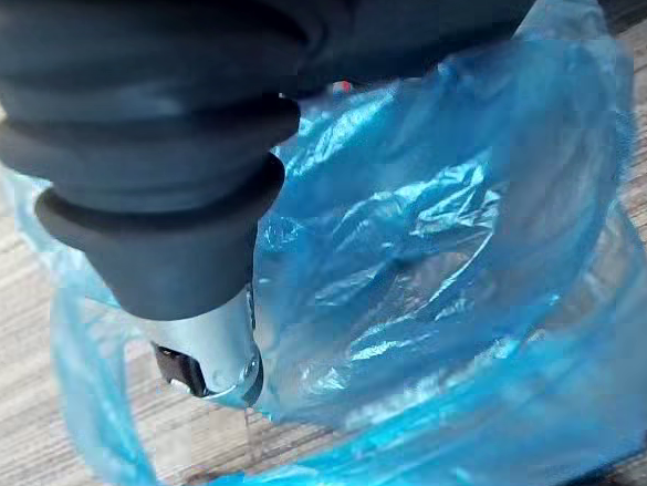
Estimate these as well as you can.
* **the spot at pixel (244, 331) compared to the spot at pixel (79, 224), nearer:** The spot at pixel (79, 224)
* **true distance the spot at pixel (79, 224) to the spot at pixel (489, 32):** 18 centimeters
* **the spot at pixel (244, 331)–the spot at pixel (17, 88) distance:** 12 centimeters
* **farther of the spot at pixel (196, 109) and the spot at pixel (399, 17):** The spot at pixel (399, 17)
